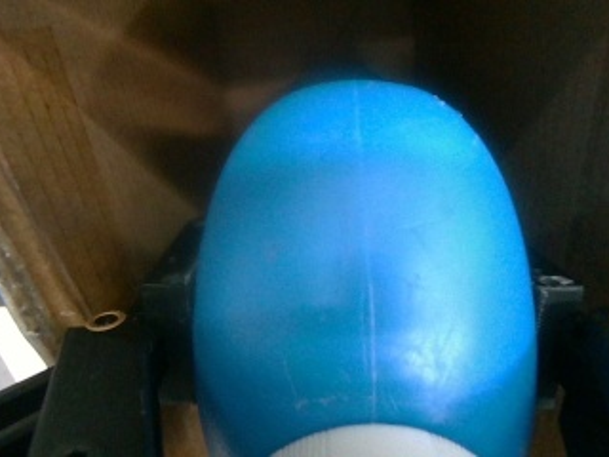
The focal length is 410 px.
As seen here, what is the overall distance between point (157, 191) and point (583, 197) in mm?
91

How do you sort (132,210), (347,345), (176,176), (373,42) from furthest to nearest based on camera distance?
(373,42), (176,176), (132,210), (347,345)

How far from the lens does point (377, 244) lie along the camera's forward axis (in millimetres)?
73

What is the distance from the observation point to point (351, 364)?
0.226 feet

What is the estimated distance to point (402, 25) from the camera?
18.4 cm

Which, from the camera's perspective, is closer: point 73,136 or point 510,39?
point 73,136

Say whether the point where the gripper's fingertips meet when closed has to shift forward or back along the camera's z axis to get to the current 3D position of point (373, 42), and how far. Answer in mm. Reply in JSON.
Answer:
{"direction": "forward", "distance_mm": 75}

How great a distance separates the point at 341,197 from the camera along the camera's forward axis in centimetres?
7.5

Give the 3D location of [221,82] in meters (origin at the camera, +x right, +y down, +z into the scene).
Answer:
(-0.038, -0.066, 0.187)

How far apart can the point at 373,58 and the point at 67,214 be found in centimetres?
16.3

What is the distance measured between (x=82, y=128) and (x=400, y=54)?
6.14 inches

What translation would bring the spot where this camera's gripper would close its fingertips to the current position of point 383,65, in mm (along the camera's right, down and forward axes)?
(29, -83, 79)

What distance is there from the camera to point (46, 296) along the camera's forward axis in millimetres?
60

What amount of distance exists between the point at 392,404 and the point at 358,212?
3.3cm

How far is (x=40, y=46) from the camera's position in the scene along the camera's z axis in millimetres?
62

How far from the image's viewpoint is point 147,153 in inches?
3.93

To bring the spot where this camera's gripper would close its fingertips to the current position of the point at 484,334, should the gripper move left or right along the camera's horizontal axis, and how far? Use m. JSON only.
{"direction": "right", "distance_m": 0.023}

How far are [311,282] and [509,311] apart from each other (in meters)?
0.036

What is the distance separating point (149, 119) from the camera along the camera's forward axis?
0.338ft

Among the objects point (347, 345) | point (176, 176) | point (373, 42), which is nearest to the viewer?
point (347, 345)

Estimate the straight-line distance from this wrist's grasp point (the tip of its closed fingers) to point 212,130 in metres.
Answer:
0.082

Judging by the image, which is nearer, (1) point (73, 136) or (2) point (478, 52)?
(1) point (73, 136)

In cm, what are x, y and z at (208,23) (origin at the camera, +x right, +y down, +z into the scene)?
(-4.0, -8.4, 16.9)

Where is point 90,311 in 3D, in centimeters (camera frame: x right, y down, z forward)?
(-3.4, 1.3, 6.4)

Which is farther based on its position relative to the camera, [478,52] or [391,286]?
[478,52]

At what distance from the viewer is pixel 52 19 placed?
6.5cm
